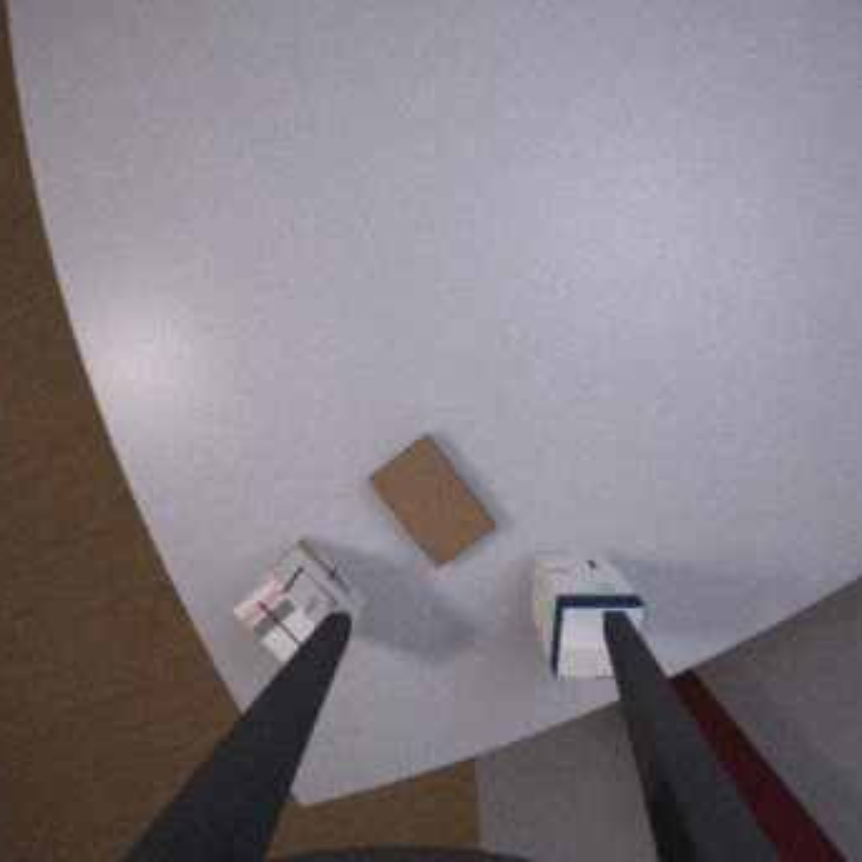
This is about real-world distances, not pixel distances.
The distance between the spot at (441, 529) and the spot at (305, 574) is 3 in.
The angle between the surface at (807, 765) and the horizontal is 90°.
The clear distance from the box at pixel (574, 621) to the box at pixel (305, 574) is 3 in.
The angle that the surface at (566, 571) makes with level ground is 90°.
